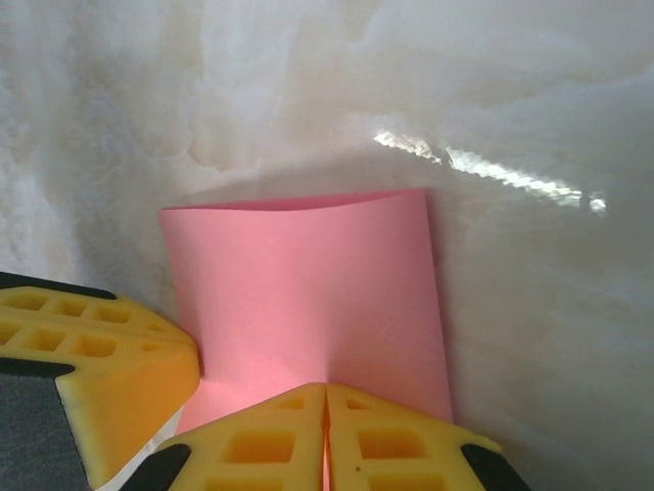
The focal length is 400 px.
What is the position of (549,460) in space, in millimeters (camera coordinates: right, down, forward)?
(35, 33, 63)

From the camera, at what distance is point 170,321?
0.429 feet

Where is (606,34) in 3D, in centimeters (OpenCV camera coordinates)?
(3.5, -2.7, 5.1)

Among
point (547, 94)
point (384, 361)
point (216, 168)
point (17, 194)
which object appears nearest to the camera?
point (547, 94)

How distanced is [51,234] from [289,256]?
0.523ft

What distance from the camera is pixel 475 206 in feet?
0.21

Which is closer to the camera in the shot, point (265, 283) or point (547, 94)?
point (547, 94)

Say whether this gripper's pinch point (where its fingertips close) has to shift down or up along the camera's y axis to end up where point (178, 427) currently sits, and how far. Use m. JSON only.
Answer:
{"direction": "down", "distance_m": 0.027}

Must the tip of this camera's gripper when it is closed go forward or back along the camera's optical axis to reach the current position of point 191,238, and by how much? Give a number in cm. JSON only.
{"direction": "forward", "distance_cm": 2.0}

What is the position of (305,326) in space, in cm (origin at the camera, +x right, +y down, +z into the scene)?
(-0.5, 1.7, 9.0)

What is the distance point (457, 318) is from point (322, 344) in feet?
0.10

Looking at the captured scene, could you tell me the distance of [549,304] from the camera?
6.0 centimetres

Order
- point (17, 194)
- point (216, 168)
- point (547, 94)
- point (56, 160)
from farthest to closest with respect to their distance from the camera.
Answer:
point (17, 194), point (56, 160), point (216, 168), point (547, 94)

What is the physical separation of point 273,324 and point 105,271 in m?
0.10

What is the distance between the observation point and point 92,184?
15.1 cm

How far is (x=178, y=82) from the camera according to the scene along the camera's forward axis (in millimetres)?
108

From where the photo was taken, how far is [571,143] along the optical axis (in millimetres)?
55

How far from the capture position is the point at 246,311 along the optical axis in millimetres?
103

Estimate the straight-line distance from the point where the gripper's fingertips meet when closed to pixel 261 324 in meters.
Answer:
0.03

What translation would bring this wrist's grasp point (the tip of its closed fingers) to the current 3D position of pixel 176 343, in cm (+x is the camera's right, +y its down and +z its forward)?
(-4.5, -0.8, 2.4)

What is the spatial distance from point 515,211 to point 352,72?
3.9cm

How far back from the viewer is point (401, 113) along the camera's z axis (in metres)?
0.07

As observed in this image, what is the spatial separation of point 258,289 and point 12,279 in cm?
8.3

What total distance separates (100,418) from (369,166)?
0.08m

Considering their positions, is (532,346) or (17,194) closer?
(532,346)

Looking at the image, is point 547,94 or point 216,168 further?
point 216,168

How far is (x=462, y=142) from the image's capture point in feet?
0.21
